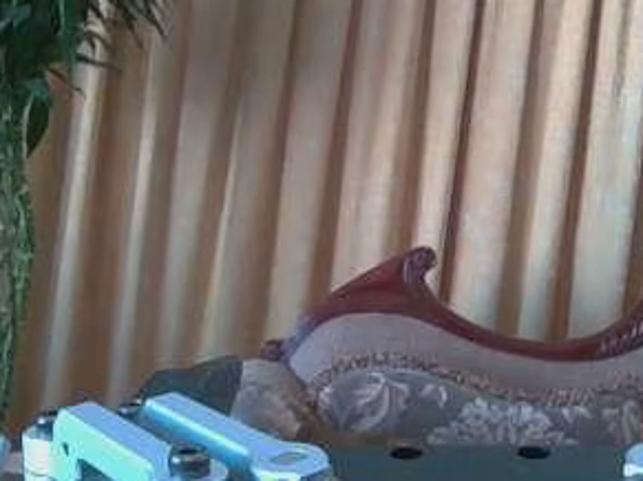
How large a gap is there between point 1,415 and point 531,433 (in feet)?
3.932

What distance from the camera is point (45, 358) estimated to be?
270.1 cm

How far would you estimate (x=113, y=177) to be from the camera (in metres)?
2.666

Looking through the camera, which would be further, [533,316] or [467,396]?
[533,316]

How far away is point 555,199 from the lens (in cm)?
250.2

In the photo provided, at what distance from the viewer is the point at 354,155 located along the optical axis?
101.80 inches

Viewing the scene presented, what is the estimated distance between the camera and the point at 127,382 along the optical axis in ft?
8.586

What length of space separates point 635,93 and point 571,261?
52.7 centimetres

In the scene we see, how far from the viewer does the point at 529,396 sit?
1828mm

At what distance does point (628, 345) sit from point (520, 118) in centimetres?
80.0

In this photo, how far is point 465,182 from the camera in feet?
8.314

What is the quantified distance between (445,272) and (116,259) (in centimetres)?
98.1

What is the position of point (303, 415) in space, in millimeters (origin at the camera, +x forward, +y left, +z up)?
(1759, 30, -343)

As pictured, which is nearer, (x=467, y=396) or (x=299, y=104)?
(x=467, y=396)

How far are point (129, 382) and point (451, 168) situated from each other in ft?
3.674

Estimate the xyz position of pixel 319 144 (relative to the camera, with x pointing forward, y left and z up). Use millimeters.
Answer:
(2597, 3, 289)

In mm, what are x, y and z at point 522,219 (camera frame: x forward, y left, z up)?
(2525, -594, 62)

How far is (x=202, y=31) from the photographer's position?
259.8cm

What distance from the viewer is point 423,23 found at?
99.25 inches

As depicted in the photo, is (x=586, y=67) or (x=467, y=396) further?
(x=586, y=67)

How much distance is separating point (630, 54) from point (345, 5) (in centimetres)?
85.1
